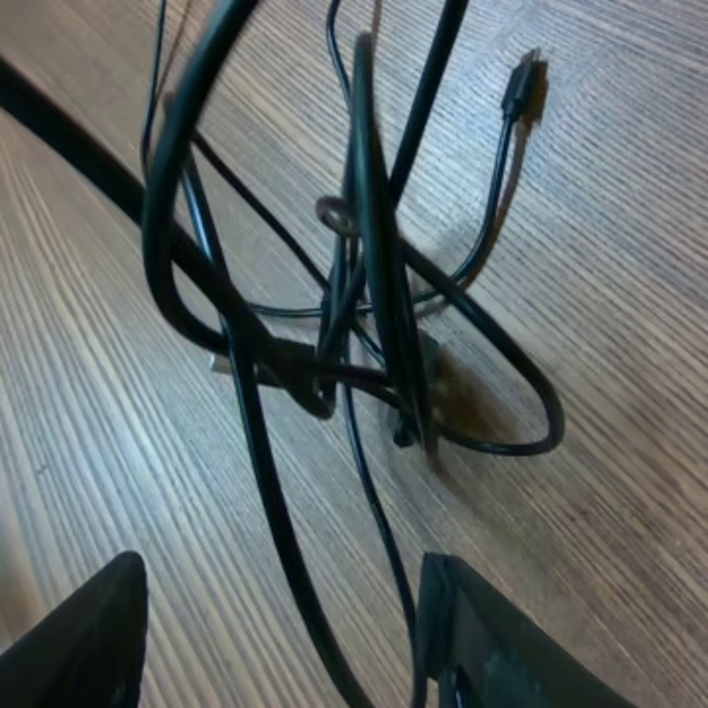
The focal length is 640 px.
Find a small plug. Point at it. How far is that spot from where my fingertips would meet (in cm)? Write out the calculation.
Where the fingertips would meet: at (291, 586), depth ≈ 9.5 cm
Small plug: at (520, 89), depth ≈ 22.5 cm
Forward = object depth - fingertip depth = 22.5 - 9.5 = 13.0 cm
Right of the fingertips ≈ 8.1 cm
Down from the fingertips ≈ -12.8 cm
Distance = sqrt(forward^2 + right^2 + down^2) = sqrt(13.0^2 + 8.1^2 + (-12.8)^2) = 20.0 cm
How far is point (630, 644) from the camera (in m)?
0.18
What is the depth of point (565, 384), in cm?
20.0
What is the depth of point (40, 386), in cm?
34.5
